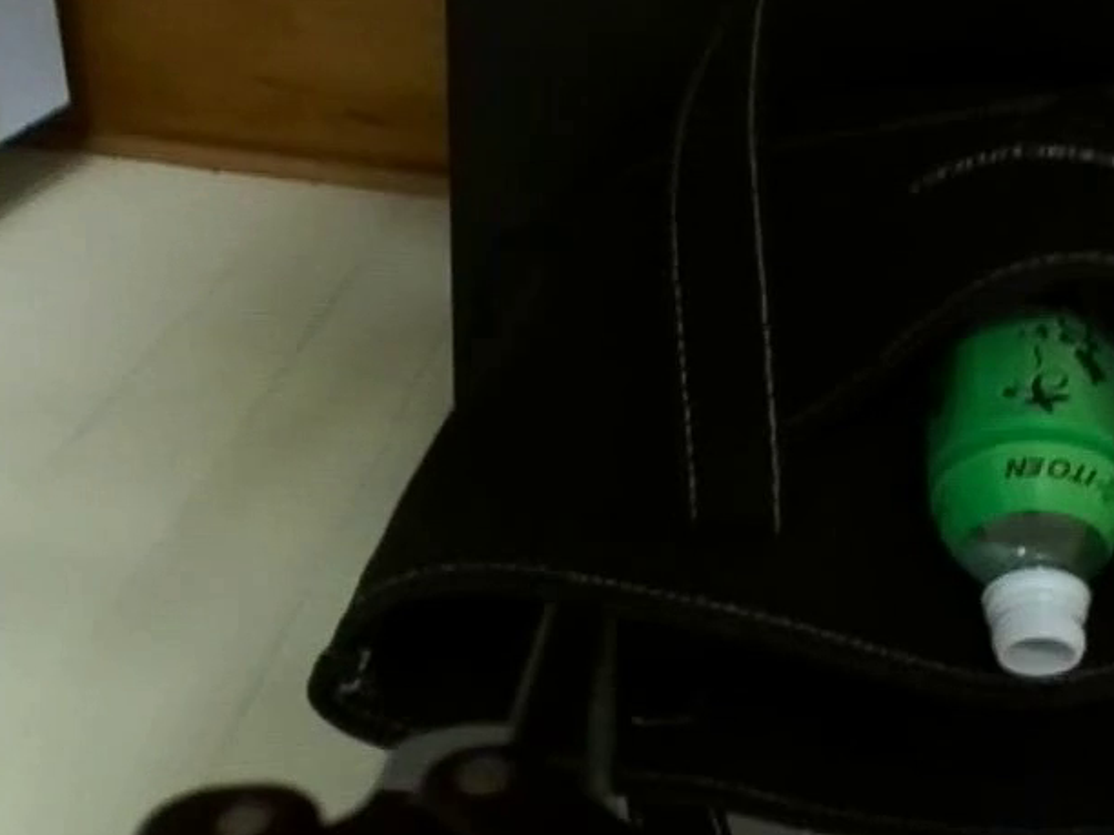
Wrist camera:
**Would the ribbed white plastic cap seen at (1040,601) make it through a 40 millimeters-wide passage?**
Yes.

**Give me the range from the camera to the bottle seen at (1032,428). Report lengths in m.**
It's about 0.413 meters away.

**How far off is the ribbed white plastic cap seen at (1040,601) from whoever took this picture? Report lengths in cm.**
That's 39.8 centimeters.

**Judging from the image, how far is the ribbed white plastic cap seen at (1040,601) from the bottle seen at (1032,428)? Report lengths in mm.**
That's roughly 55 millimeters.

